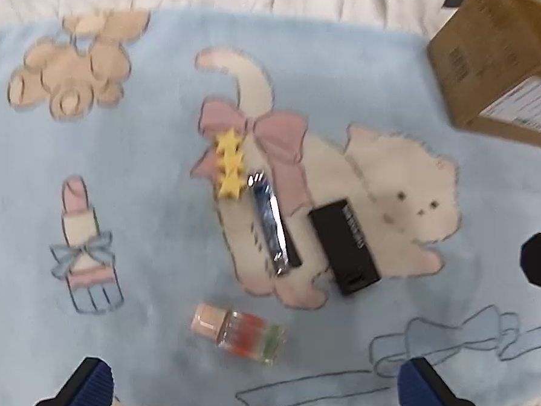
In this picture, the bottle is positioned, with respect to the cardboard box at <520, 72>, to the left.
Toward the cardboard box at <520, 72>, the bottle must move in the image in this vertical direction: up.
